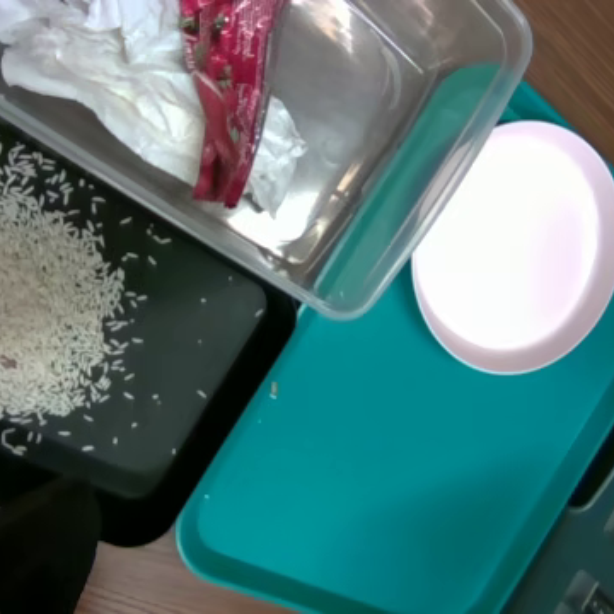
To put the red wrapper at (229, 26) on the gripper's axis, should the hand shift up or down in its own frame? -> Up
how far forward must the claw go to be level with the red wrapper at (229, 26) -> Approx. 24.8 centimetres
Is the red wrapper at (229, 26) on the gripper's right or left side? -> Left
